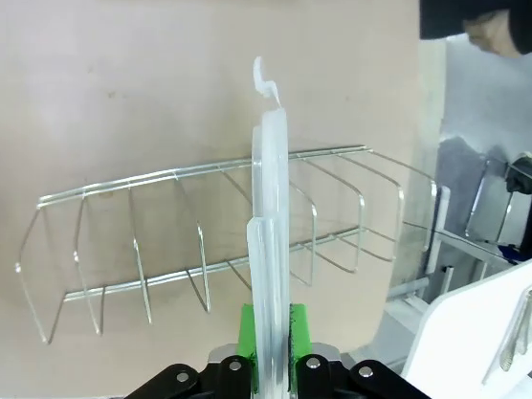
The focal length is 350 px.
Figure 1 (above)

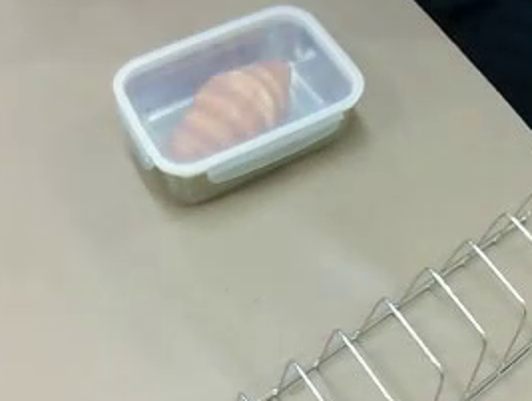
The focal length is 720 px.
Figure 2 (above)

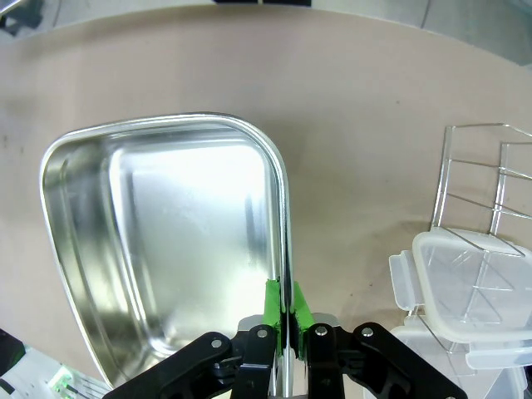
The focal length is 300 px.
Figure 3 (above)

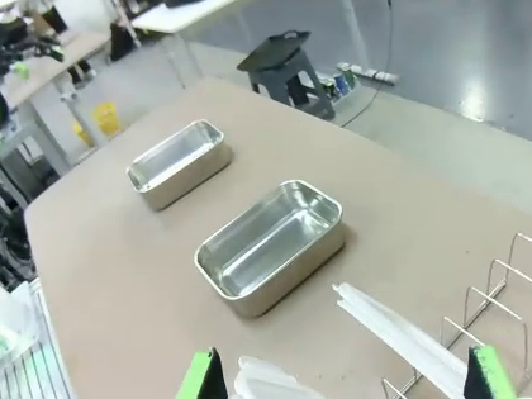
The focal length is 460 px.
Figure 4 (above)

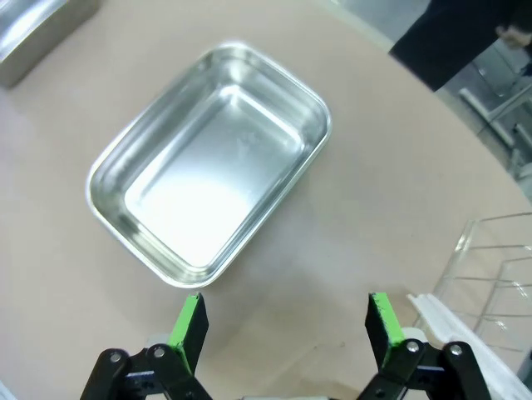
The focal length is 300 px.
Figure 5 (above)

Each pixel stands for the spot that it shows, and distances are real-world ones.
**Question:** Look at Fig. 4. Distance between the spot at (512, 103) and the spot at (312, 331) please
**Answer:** 203.0 centimeters

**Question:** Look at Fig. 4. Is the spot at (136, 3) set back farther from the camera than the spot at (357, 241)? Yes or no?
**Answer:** Yes

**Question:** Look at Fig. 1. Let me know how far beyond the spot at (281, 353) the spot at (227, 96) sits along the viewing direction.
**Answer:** 15.1 centimeters

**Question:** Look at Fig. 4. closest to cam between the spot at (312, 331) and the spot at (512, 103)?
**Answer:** The spot at (312, 331)

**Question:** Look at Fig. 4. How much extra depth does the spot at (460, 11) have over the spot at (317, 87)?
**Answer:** 45.6 centimeters

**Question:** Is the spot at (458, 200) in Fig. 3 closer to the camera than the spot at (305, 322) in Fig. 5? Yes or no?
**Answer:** No

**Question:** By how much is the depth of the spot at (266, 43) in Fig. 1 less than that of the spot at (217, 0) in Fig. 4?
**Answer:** 158.4 centimeters

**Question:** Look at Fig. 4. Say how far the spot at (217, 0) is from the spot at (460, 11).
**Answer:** 203.7 centimeters

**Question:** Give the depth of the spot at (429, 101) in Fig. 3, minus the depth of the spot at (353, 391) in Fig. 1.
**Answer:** 19.3 centimeters

